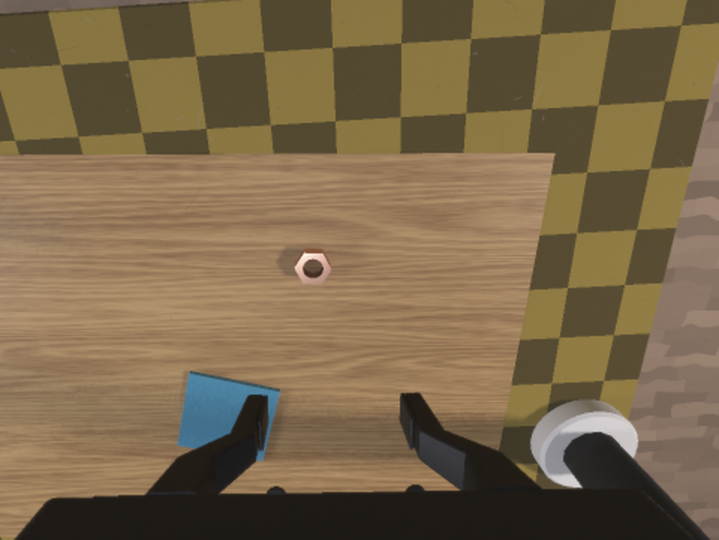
### What's the distance to point (198, 504) from the camera position? Use a full sentence.
Looking through the camera, point (198, 504) is about 8.6 centimeters away.

### Based on this photo, what's the distance between the nut near (318, 275) and point (198, 504)? Use a full sentence.
Measured point to point, the nut near (318, 275) and point (198, 504) are 24.0 centimeters apart.

### Find out if the tile near (217, 408) is farther than 30 centimeters from the camera
Yes or no?
yes

### Find the distance between the nut near (318, 275) and the camera. Use a full sentence.
The nut near (318, 275) sits 32.1 centimeters from the camera.

### In terms of depth, which comes first from the camera: point (420, 128) or point (273, 395)? Use a full sentence.
Of point (273, 395) and point (420, 128), the one nearer the lens is point (420, 128).

